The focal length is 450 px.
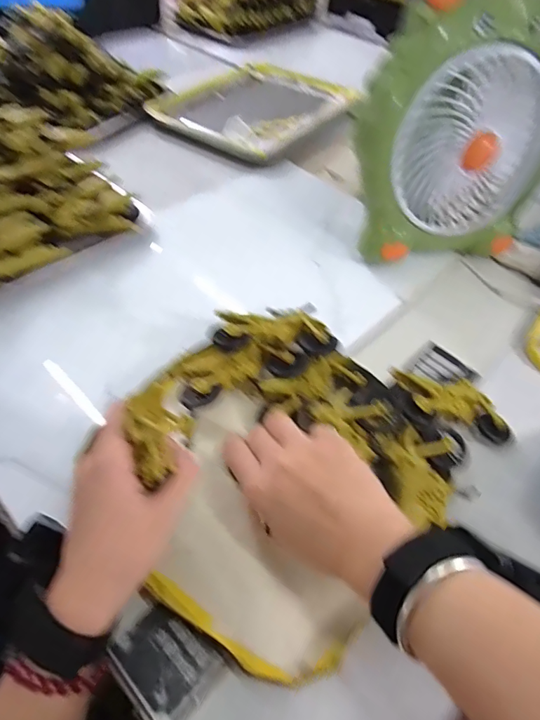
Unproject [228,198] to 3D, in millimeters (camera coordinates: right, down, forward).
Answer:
(-57, -225, 623)

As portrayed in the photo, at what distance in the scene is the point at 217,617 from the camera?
0.31 metres

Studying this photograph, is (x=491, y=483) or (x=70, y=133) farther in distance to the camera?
(x=70, y=133)

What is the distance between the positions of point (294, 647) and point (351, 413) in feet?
0.56

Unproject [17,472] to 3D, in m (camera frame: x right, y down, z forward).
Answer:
(-0.204, 0.091, 0.359)

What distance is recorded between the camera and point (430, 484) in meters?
0.34

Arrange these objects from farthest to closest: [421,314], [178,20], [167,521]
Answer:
[178,20] → [421,314] → [167,521]

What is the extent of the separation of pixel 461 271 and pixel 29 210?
51.2cm

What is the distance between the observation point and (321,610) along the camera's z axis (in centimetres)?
30.8

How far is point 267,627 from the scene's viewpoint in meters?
0.31

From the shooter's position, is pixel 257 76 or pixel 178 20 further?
pixel 178 20

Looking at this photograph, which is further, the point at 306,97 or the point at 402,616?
the point at 306,97

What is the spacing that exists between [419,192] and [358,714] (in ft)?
1.56

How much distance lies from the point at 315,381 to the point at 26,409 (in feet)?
0.84

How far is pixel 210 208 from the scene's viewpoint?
599mm

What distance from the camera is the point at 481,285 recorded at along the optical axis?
0.54 metres

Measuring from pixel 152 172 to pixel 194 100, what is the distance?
23.9 centimetres

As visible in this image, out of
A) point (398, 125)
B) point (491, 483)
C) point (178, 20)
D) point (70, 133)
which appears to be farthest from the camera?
point (178, 20)

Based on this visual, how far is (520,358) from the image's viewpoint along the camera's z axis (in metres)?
0.46

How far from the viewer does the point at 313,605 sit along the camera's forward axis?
0.31 meters

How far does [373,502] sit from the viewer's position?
0.871 feet

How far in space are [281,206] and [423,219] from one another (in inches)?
7.94

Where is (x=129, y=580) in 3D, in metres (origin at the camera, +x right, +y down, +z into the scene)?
(-0.083, 0.130, 0.263)
